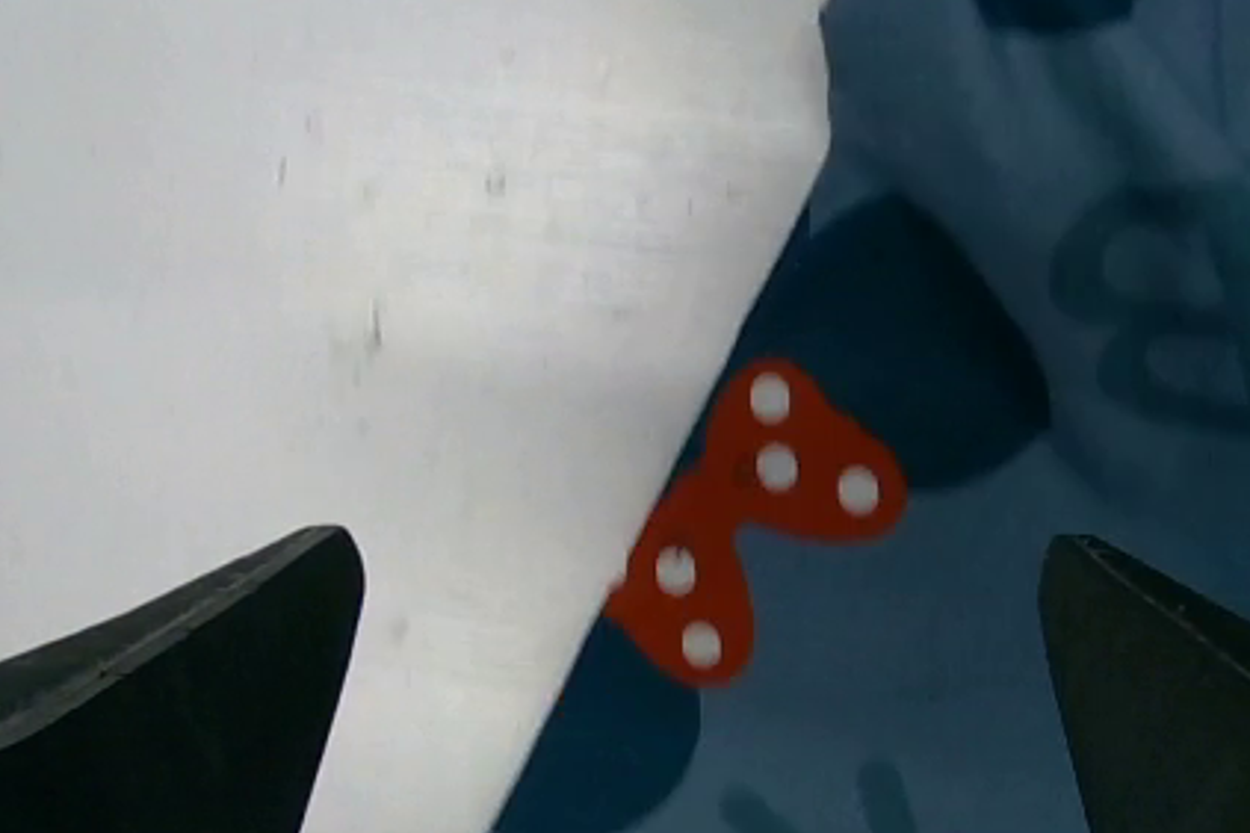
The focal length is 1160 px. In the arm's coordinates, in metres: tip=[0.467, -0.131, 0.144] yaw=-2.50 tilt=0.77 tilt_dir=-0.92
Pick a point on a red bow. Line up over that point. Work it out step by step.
Red bow: at (790, 465)
Where the gripper would land: (724, 441)
Error right in the picture: about 0.016 m
Error up in the picture: about -0.006 m
Picture right, in the arm's axes = (cos(yaw), sin(yaw)) = (cos(-2.50), sin(-2.50)) = (-0.801, -0.598)
Picture up, in the arm's axes = (-sin(yaw), cos(yaw)) = (0.598, -0.801)
Move = error right * picture right + error up * picture up = 0.016 * (-0.801, -0.598) + (-0.006) * (0.598, -0.801) = (-0.016, -0.005) m
Goal = tip + move = (0.467, -0.131) + (-0.016, -0.005) = (0.451, -0.136) m
Distance to move = sqrt((-0.016)^2 + (-0.005)^2) = 0.017 m
Lined up to begin with (within 0.02 m)? 0.017 < 0.02, so yes
